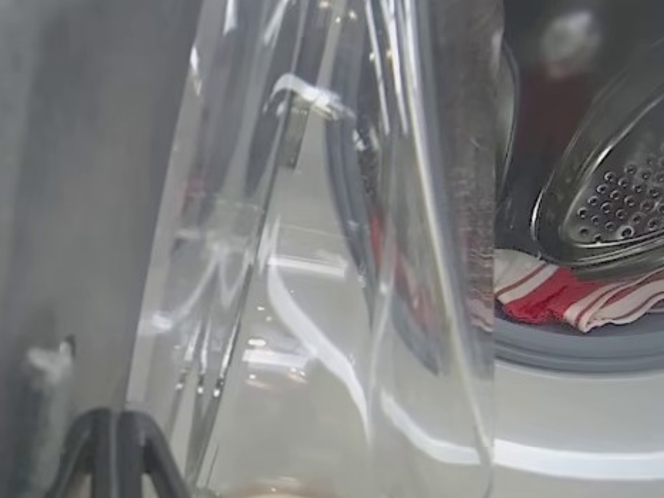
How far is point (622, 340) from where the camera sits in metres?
0.53

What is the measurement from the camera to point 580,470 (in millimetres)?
546

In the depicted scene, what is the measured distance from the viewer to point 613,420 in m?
0.54

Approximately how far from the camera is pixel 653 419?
0.54 m

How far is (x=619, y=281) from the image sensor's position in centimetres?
55.8

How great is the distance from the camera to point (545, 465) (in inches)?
21.55

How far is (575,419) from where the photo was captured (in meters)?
0.55

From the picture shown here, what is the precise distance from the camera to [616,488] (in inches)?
21.35
